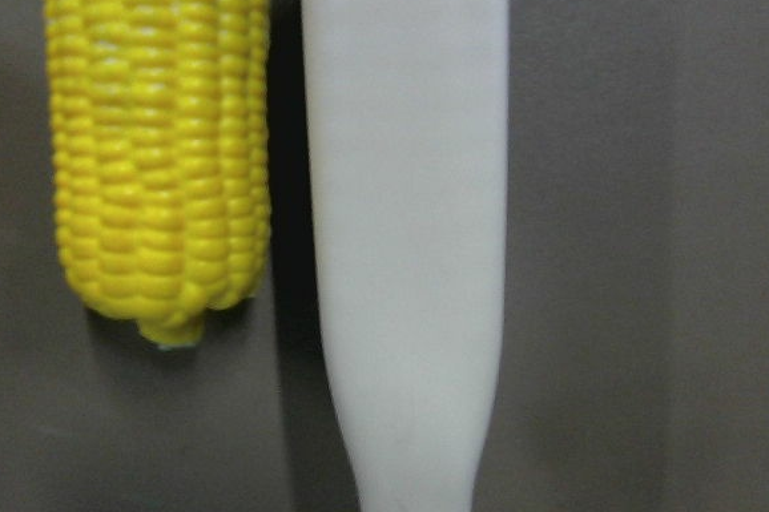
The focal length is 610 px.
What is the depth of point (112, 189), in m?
0.129
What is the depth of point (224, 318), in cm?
18.5
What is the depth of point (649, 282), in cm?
18.4
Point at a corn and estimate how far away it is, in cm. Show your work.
Pixel: (156, 31)
Endpoints: (53, 147), (265, 145)
Size in pixels = sqrt((265 - 53)^2 + (147 - 145)^2) = 212 px
Real size ≈ 4.6 cm
Depth = focal length * real size / size in pixels = 610 * 4.6 / 212 = 13.2 cm
